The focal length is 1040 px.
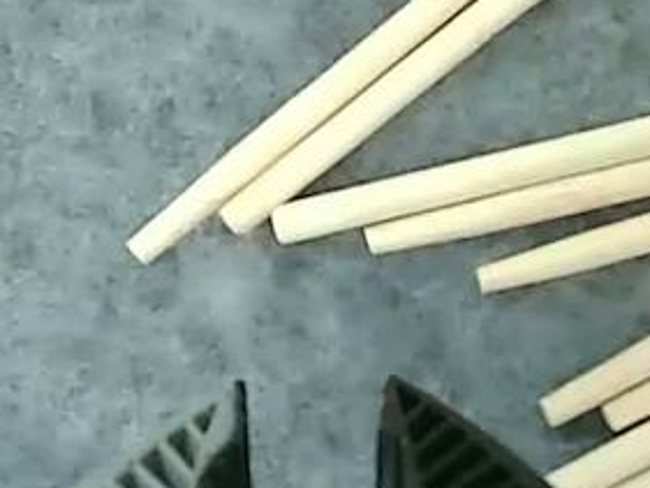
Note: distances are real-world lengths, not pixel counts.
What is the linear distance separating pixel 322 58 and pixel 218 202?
0.03 meters

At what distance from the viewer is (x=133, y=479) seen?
0.366 ft

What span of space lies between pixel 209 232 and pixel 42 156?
0.03m

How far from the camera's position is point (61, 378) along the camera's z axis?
0.503 ft

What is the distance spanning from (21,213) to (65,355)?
2.2cm

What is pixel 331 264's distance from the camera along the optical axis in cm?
15.1

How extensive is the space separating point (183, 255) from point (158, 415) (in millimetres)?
23

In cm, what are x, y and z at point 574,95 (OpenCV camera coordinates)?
(3.6, -2.1, 15.0)

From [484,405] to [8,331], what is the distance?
0.07m

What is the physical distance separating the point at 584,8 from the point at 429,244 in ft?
0.13

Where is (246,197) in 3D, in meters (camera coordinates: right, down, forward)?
(-0.011, -0.007, 0.149)

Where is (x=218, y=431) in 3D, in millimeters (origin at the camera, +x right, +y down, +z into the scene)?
(-12, 21, 119)

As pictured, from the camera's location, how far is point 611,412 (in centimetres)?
14.5

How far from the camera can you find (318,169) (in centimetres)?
14.8

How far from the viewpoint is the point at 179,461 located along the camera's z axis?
11.4 cm

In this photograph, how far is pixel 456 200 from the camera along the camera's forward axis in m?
0.14

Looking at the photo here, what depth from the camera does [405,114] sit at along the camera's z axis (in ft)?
0.49

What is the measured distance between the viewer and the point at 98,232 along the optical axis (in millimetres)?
154
